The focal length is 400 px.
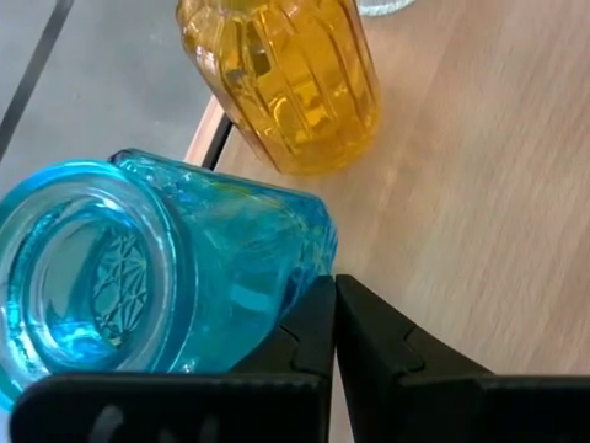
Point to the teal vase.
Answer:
[151,283]

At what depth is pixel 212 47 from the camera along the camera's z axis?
11.8 cm

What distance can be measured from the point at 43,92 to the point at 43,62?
122 millimetres

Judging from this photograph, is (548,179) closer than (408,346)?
No

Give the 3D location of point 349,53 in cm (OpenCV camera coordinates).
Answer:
(1.8, -5.5, 13.1)

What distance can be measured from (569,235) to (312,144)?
0.11 m

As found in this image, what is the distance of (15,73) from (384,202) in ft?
5.69

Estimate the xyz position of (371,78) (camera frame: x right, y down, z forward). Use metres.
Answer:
(0.030, -0.057, 0.157)

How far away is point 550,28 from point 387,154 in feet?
0.30

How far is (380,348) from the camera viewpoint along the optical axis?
0.07 metres

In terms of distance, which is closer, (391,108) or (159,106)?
(391,108)

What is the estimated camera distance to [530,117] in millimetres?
171

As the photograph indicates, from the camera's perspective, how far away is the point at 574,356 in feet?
0.50

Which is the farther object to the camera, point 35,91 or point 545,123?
point 35,91

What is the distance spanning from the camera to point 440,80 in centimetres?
18.3

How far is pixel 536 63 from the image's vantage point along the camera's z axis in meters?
0.17

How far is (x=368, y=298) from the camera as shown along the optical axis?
0.288 ft

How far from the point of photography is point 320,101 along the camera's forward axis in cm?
14.1
